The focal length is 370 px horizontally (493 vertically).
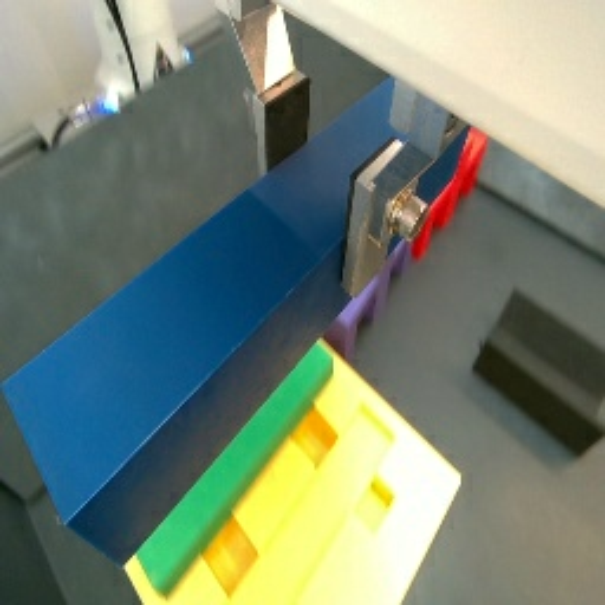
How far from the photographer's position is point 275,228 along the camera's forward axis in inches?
4.92

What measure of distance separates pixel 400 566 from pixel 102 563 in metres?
0.269

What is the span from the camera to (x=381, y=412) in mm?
350

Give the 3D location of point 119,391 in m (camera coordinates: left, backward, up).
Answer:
(0.045, -0.094, -0.016)

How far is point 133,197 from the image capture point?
41.7 cm

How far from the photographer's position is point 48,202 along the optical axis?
1.212ft

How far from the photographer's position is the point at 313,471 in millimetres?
327

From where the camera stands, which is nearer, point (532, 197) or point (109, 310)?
point (109, 310)

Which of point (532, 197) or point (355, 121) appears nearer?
point (355, 121)

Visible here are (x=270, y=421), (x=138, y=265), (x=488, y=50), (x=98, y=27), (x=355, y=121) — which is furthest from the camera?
(x=98, y=27)

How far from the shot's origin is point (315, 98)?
557mm

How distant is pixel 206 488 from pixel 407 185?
25.6 centimetres

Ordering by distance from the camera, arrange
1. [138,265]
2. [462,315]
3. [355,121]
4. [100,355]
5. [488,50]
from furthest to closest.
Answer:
1. [462,315]
2. [138,265]
3. [355,121]
4. [100,355]
5. [488,50]

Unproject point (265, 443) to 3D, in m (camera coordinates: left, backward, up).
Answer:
(0.025, -0.312, -0.087)

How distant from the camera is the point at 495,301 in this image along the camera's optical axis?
473 mm

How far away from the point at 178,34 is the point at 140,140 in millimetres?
560

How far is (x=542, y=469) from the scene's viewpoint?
0.373 meters

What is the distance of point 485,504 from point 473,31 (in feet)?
1.274

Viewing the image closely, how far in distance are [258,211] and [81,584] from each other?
35.1cm

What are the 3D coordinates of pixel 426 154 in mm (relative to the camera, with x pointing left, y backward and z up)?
(-37, -104, 32)

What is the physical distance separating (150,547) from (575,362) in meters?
0.449

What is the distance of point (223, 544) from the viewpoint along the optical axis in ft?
1.063

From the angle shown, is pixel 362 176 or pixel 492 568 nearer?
pixel 362 176
